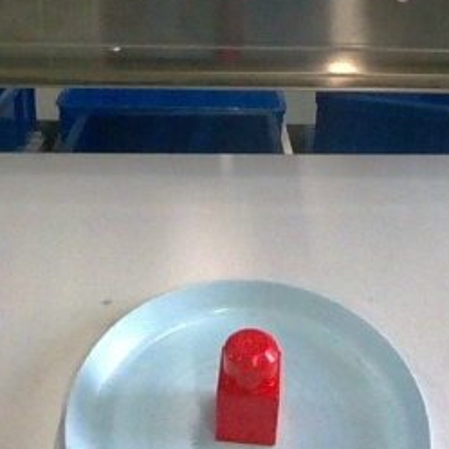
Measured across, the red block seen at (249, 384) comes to 30 millimeters.
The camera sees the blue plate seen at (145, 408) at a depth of 375 millimeters.
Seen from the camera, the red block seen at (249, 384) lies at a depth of 342 millimeters.
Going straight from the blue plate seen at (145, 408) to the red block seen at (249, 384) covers 68 millimeters.
